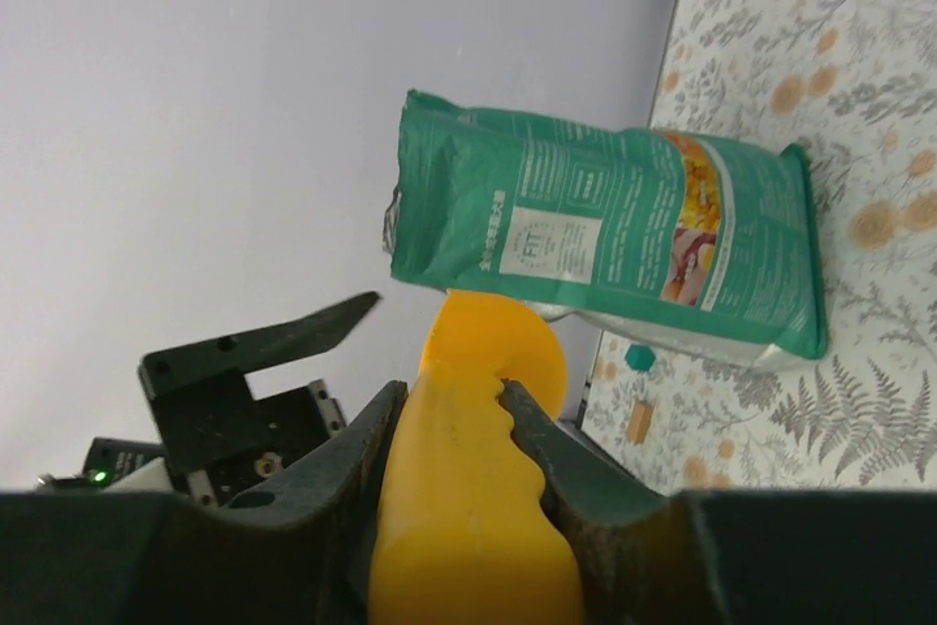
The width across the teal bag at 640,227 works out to sixteen centimetres.
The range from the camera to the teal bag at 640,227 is forty-three centimetres.
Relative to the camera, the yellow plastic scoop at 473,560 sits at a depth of seven centimetres.
